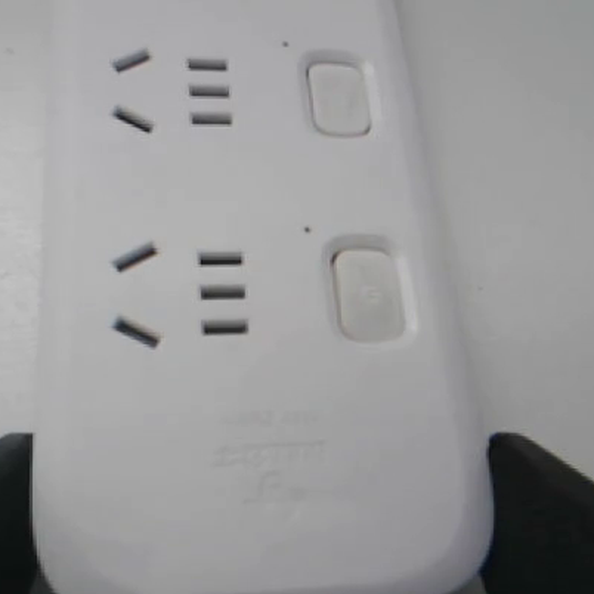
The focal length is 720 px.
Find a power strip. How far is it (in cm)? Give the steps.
Pixel: (259, 442)
Edge pixels: (43, 313), (451, 313)
Span in the image = 451 - 43 = 408 px
Real span ≈ 7.0 cm
Distance from the camera = focal length * real span / span in the image = 720 * 7.0 / 408 = 12.4 cm
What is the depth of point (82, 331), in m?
0.119
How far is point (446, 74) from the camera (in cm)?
18.3
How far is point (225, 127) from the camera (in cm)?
13.7
